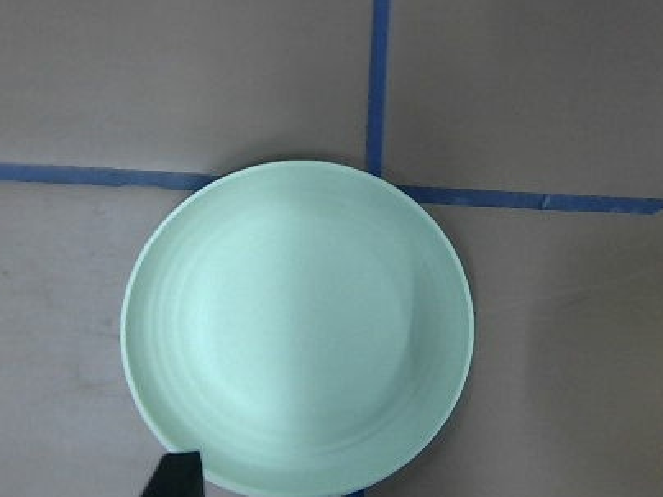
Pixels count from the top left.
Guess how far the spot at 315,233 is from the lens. 45.3 centimetres
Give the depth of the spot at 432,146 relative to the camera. 45.5 centimetres
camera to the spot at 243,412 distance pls 46.8 centimetres
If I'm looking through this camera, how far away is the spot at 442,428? 48.8 centimetres
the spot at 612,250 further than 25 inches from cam no
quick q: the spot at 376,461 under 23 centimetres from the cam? no
